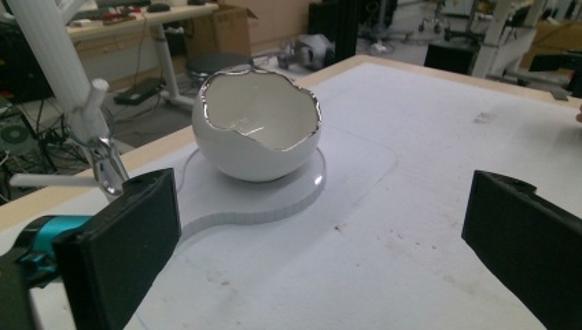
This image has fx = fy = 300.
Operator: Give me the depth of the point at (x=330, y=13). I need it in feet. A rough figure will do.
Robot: 9 feet, roughly.
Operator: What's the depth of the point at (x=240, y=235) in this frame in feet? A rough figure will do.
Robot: I'd estimate 1 foot.
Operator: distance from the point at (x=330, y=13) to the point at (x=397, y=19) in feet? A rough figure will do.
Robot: The distance is about 6 feet.
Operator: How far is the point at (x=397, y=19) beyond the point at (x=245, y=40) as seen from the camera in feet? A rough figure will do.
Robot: Around 6 feet deeper.
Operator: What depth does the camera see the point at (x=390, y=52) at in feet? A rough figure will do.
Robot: About 10 feet from the camera.
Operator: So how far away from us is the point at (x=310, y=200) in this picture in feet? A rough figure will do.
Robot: 1 foot or so.
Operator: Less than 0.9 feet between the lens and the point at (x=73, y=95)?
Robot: yes
